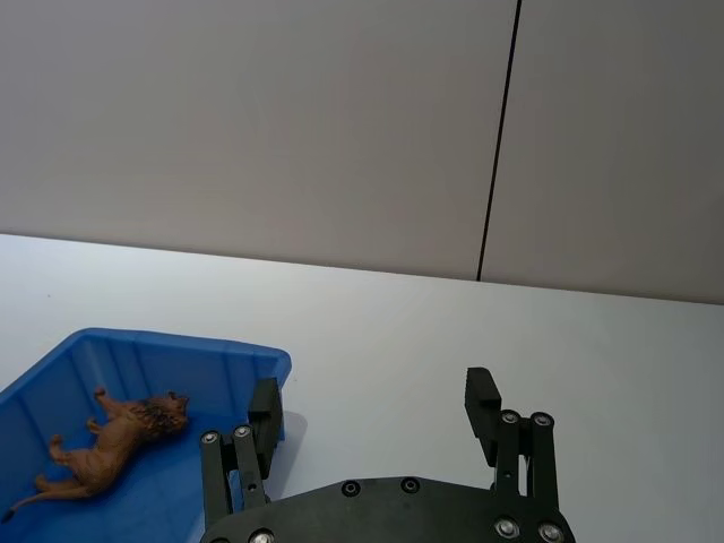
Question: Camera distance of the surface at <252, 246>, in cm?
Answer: about 61.1 centimeters

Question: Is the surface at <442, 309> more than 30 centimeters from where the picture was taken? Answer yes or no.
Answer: yes

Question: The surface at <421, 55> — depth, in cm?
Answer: about 46.1 centimeters

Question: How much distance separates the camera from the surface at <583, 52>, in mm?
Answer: about 428 millimeters

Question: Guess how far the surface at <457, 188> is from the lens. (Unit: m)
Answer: about 0.521 meters

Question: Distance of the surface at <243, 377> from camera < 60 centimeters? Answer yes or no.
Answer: yes

